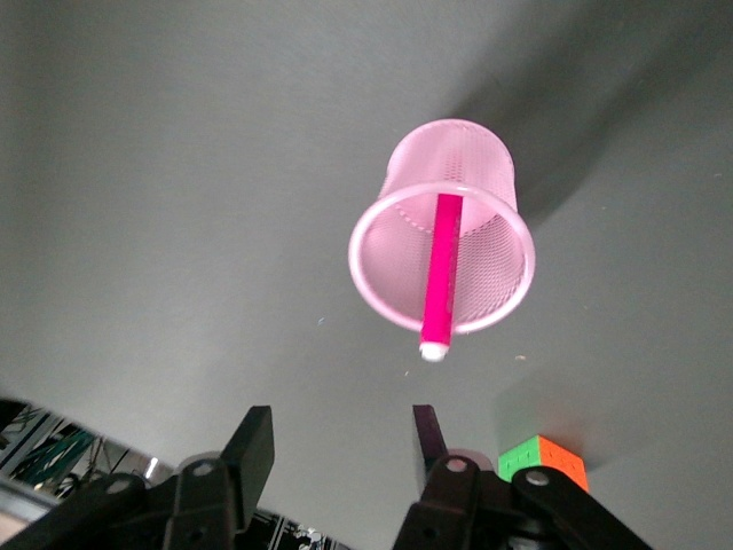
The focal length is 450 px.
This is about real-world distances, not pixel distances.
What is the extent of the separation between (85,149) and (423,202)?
26.0 centimetres

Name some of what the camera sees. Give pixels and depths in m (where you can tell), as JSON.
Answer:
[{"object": "magenta-pink marker", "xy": [441, 276], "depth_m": 0.233}, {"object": "pale pink mesh-walled cup", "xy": [489, 261]}]

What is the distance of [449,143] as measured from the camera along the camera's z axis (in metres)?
0.241

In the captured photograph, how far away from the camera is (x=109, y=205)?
36.5 centimetres

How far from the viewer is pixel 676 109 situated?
0.242 metres

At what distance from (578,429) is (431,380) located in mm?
149

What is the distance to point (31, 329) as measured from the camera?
500mm

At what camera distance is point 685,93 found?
0.778 ft

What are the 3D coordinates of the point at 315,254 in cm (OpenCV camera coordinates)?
(-4.3, -2.0, 35.5)

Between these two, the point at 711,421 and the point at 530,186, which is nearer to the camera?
the point at 530,186

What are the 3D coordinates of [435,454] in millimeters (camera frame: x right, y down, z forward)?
(18, 49, 123)

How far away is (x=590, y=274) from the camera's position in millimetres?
316

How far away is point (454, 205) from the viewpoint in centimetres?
24.7

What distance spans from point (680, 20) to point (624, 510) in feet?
1.598

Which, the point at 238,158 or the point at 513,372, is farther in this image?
the point at 513,372

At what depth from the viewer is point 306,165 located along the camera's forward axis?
1.011 ft

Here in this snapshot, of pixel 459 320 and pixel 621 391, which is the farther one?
pixel 621 391

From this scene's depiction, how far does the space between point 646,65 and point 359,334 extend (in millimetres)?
280
